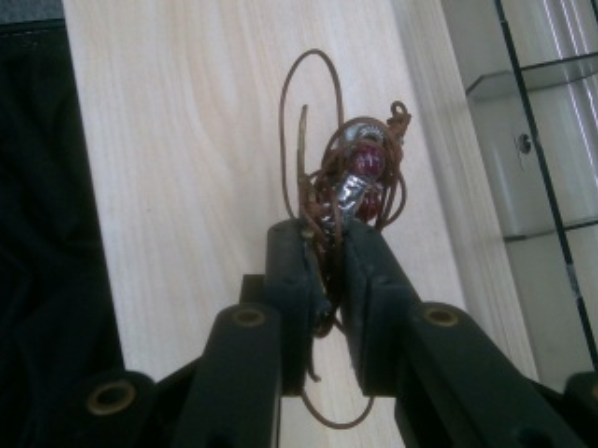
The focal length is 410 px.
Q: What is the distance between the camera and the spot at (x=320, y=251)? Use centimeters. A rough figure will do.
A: ~10 centimeters
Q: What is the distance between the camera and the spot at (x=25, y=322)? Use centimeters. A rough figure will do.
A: ~24 centimeters
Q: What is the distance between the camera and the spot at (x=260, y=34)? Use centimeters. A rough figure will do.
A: ~17 centimeters
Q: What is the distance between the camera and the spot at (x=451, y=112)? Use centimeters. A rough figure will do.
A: ~17 centimeters
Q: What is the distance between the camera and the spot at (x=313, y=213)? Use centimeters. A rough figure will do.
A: ~10 centimeters
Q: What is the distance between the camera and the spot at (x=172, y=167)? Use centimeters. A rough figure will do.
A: ~17 centimeters
